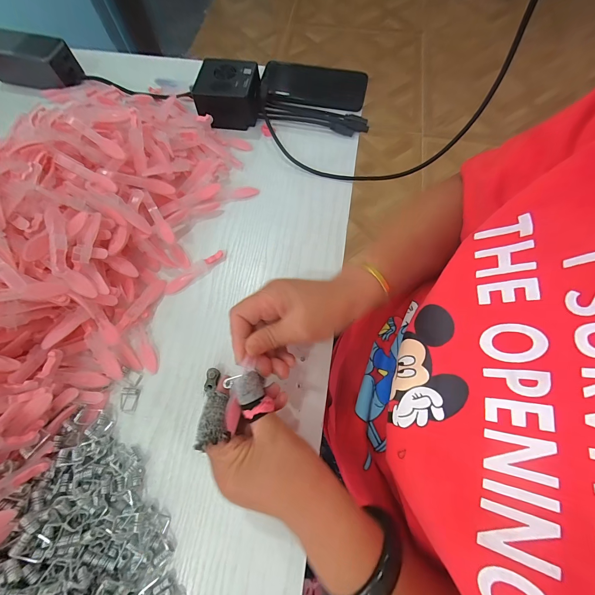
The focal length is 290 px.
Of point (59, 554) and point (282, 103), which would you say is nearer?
point (59, 554)

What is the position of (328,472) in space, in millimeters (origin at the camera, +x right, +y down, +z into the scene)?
(23, 130, 214)

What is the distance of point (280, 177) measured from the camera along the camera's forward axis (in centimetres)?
38.3

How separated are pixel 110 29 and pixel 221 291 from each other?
4.845 ft

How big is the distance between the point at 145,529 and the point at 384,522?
19.7cm

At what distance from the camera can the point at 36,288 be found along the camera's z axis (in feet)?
0.838

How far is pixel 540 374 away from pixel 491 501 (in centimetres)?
8.1

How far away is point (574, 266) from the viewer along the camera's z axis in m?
0.168

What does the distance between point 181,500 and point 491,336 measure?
0.943 ft

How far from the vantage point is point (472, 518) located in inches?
6.64

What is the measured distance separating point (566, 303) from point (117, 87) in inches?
23.05

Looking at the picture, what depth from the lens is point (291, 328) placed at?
0.232 metres

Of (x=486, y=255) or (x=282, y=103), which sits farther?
(x=282, y=103)

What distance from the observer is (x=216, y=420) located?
0.214 meters

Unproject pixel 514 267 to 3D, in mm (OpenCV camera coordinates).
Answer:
(148, -20, 196)

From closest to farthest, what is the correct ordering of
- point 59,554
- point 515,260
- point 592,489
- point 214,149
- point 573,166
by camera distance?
1. point 592,489
2. point 573,166
3. point 515,260
4. point 59,554
5. point 214,149

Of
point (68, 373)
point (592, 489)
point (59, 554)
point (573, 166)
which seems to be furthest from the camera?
point (68, 373)

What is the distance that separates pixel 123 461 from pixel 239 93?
43.2 cm

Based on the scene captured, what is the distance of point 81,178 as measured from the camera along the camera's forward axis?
303 millimetres

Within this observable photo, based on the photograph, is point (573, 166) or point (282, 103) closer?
point (573, 166)

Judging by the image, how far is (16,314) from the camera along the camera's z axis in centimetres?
25.7

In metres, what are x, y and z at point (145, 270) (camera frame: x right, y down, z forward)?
(-0.174, -0.031, 0.329)

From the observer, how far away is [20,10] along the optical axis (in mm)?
1117
